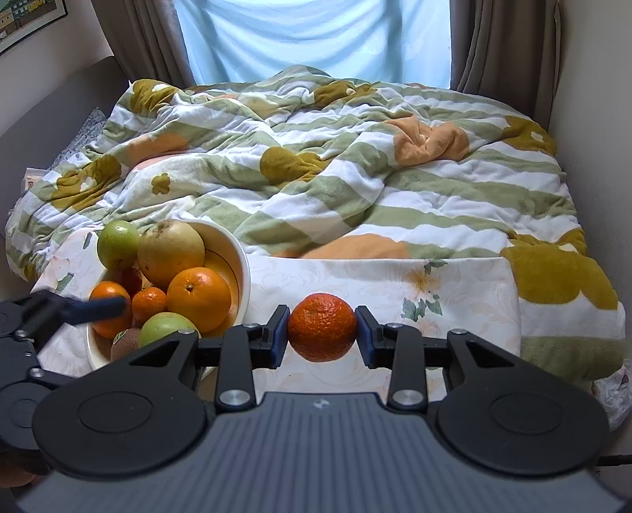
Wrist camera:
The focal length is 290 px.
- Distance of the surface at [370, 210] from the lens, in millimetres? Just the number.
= 581
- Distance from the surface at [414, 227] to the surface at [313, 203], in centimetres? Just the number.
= 18.8
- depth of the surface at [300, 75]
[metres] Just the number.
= 1.009
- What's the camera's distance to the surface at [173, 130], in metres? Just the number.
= 0.781
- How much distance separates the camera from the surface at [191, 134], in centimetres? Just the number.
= 79.9
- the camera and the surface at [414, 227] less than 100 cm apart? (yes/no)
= yes
